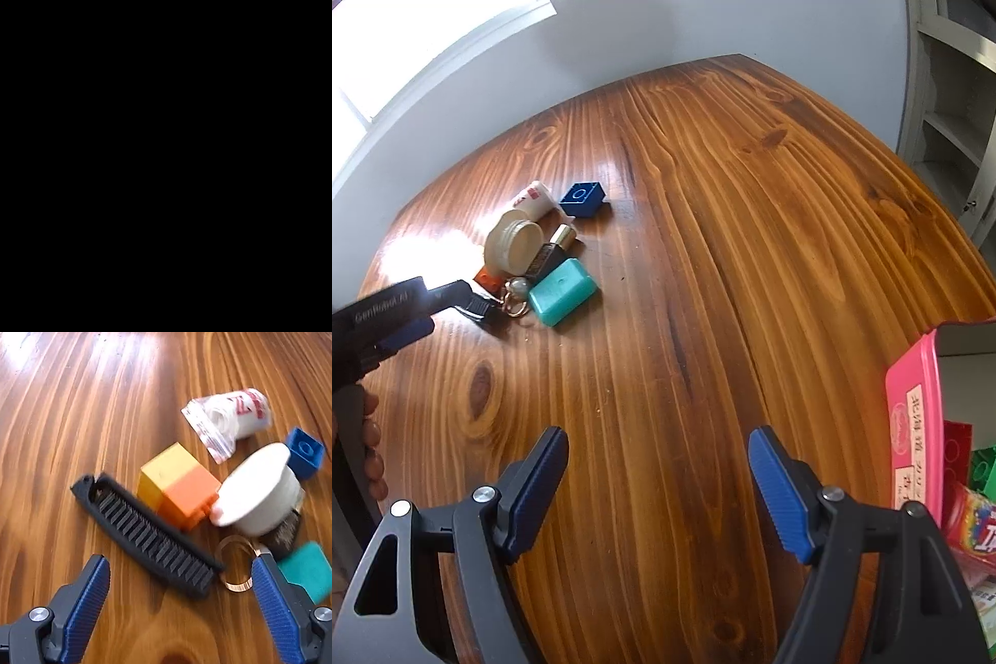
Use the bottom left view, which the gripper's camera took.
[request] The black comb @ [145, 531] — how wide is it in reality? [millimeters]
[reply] Best guess: 28 mm.
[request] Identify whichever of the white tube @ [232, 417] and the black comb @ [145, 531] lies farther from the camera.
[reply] The white tube is further away.
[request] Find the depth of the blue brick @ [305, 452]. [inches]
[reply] About 8.6 in from the camera.
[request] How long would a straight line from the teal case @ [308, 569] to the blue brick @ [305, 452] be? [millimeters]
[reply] That's roughly 102 mm.
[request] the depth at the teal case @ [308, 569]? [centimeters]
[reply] It's about 16.7 cm away.
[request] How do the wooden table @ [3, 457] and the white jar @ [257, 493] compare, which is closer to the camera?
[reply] The white jar, by the look of it.
